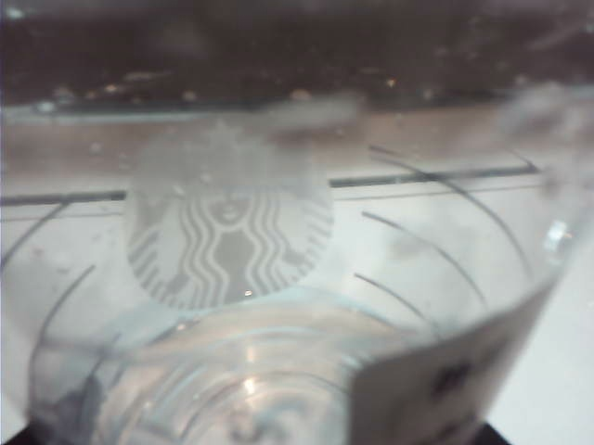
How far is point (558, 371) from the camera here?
134 millimetres

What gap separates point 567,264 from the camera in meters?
0.180

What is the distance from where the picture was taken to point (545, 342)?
144mm

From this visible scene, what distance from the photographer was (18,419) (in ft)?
0.398

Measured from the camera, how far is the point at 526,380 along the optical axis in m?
0.131

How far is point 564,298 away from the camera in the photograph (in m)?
0.163

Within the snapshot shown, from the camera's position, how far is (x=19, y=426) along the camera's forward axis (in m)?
0.119

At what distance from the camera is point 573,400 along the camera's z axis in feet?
0.411

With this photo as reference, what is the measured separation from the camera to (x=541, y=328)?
15.0cm
